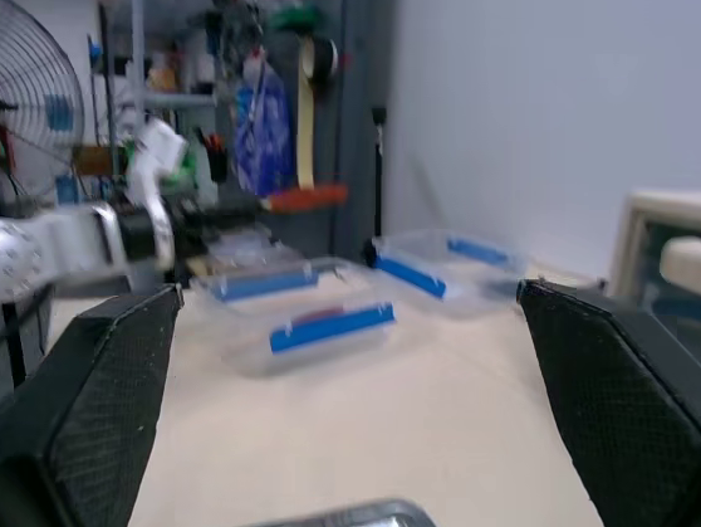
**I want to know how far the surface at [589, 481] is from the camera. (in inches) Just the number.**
3.0

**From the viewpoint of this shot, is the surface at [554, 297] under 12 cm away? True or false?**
True.

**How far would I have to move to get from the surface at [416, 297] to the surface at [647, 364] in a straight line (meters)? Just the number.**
0.593

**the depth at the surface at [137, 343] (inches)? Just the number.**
3.0

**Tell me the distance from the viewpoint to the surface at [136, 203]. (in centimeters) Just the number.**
42.5

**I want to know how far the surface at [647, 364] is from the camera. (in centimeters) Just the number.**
6.6

